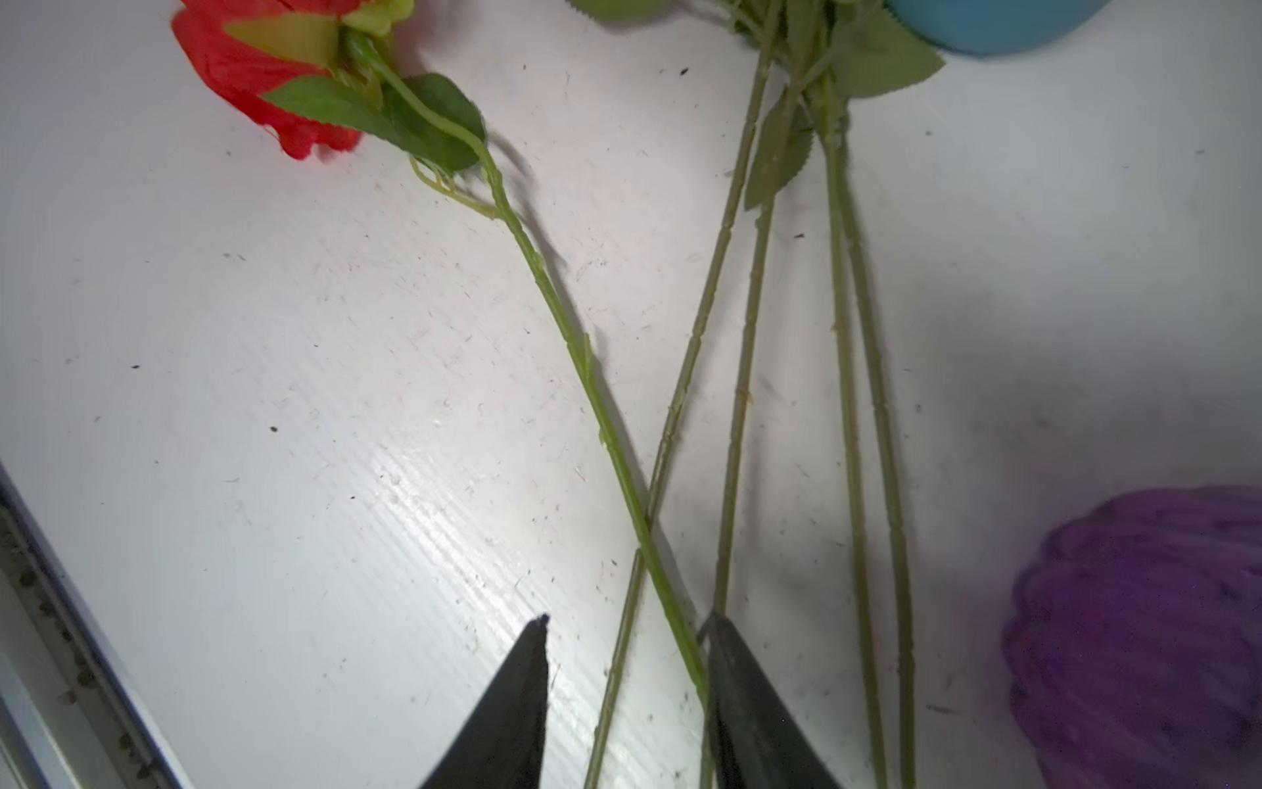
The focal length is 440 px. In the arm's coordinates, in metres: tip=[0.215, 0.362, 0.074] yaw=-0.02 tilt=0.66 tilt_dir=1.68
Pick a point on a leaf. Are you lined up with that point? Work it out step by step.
Leaf: pixel (883, 58)
Going straight down, the gripper lands at: (641, 576)
Offset right in the image: about 0.094 m
Offset up in the image: about 0.181 m
Image right, in the arm's axes = (cos(yaw), sin(yaw)) = (cos(-0.02), sin(-0.02)) = (1.000, -0.020)
Image up, in the arm's axes = (-sin(yaw), cos(yaw)) = (0.020, 1.000)
Move = offset right * image right + offset up * image up = 0.094 * (1.000, -0.020) + 0.181 * (0.020, 1.000) = (0.098, 0.179) m
New position = tip + move = (0.215, 0.362) + (0.098, 0.179) = (0.313, 0.541) m
Distance to move = sqrt(0.098^2 + 0.179^2) = 0.204 m
Lined up (within 0.02 m)? 0.204 >= 0.02, so no
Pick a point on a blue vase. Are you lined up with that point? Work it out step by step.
Blue vase: pixel (966, 25)
Going straight down, the gripper lands at: (641, 576)
Offset right in the image: about 0.120 m
Offset up in the image: about 0.183 m
Image right, in the arm's axes = (cos(yaw), sin(yaw)) = (cos(-0.02), sin(-0.02)) = (1.000, -0.020)
Image up, in the arm's axes = (-sin(yaw), cos(yaw)) = (0.020, 1.000)
Move = offset right * image right + offset up * image up = 0.120 * (1.000, -0.020) + 0.183 * (0.020, 1.000) = (0.124, 0.181) m
New position = tip + move = (0.215, 0.362) + (0.124, 0.181) = (0.339, 0.543) m
Distance to move = sqrt(0.124^2 + 0.181^2) = 0.219 m
Lined up (within 0.02 m)? 0.219 >= 0.02, so no
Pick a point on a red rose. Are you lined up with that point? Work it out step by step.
Red rose: pixel (286, 28)
Going straight down, the gripper lands at: (641, 576)
Offset right in the image: about -0.112 m
Offset up in the image: about 0.167 m
Image right, in the arm's axes = (cos(yaw), sin(yaw)) = (cos(-0.02), sin(-0.02)) = (1.000, -0.020)
Image up, in the arm's axes = (-sin(yaw), cos(yaw)) = (0.020, 1.000)
Move = offset right * image right + offset up * image up = -0.112 * (1.000, -0.020) + 0.167 * (0.020, 1.000) = (-0.109, 0.169) m
New position = tip + move = (0.215, 0.362) + (-0.109, 0.169) = (0.106, 0.531) m
Distance to move = sqrt((-0.109)^2 + 0.169^2) = 0.201 m
Lined up (within 0.02 m)? 0.201 >= 0.02, so no
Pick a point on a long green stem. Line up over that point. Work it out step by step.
Long green stem: pixel (361, 47)
Going straight down, the gripper lands at: (641, 576)
Offset right in the image: about -0.101 m
Offset up in the image: about 0.177 m
Image right, in the arm's axes = (cos(yaw), sin(yaw)) = (cos(-0.02), sin(-0.02)) = (1.000, -0.020)
Image up, in the arm's axes = (-sin(yaw), cos(yaw)) = (0.020, 1.000)
Move = offset right * image right + offset up * image up = -0.101 * (1.000, -0.020) + 0.177 * (0.020, 1.000) = (-0.097, 0.179) m
New position = tip + move = (0.215, 0.362) + (-0.097, 0.179) = (0.118, 0.541) m
Distance to move = sqrt((-0.097)^2 + 0.179^2) = 0.204 m
Already lined up (within 0.02 m)? 0.204 >= 0.02, so no
